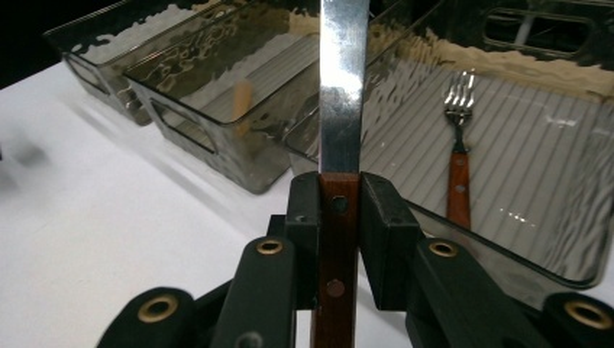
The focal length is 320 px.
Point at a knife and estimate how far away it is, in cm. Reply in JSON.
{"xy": [343, 15], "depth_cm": 8.2}
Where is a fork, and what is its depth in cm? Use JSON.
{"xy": [459, 93], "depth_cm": 31.0}
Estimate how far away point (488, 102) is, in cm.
29.7
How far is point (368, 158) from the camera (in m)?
0.270
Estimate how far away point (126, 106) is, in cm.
33.4
